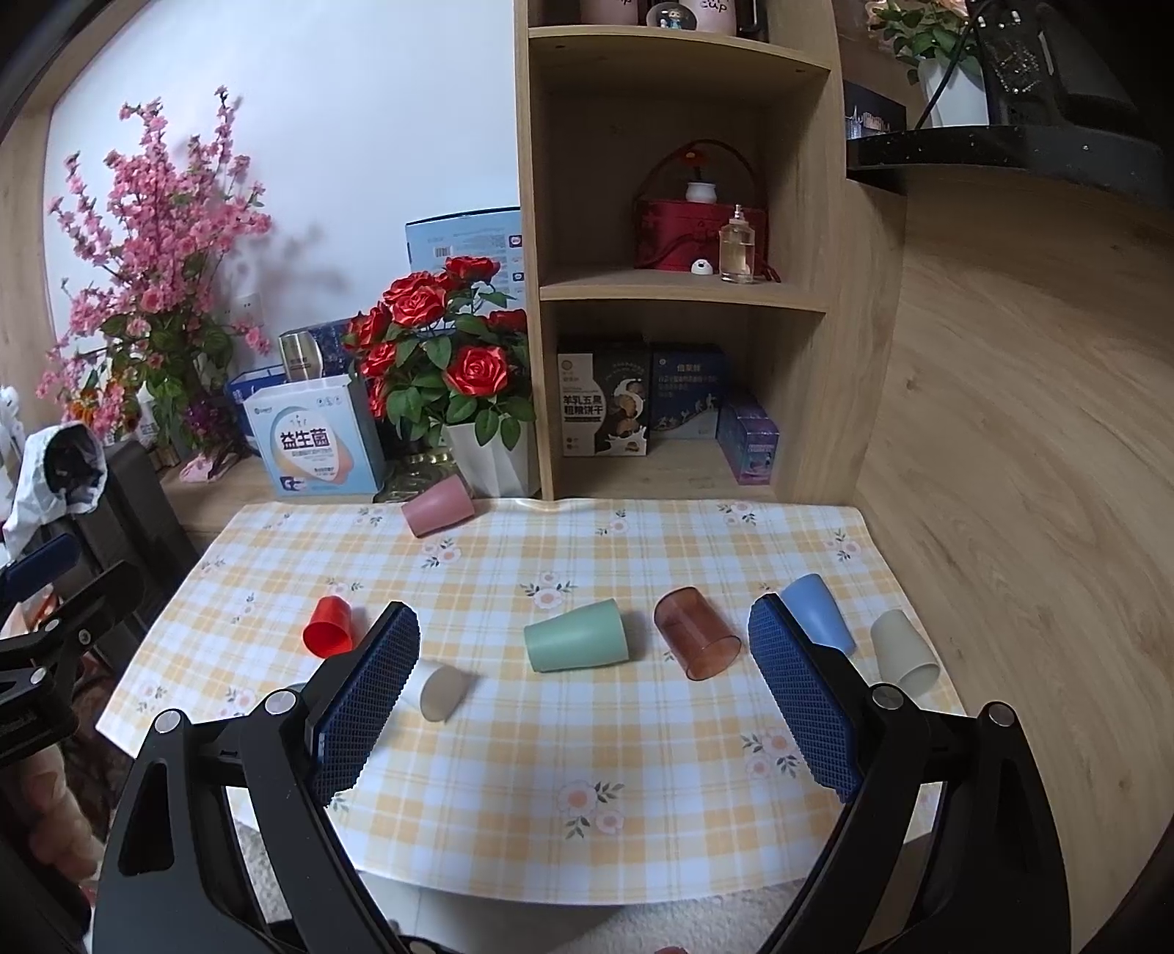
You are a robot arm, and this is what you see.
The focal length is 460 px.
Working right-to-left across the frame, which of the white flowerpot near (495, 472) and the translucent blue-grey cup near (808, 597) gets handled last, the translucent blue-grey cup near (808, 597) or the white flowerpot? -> the white flowerpot
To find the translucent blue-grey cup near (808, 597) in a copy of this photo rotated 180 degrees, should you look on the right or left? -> left
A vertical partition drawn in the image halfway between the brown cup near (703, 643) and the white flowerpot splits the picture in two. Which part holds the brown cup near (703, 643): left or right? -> right
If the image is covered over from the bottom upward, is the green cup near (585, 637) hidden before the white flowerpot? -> yes
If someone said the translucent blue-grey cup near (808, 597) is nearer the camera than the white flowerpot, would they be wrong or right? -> right
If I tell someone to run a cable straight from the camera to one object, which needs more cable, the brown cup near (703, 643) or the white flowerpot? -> the white flowerpot
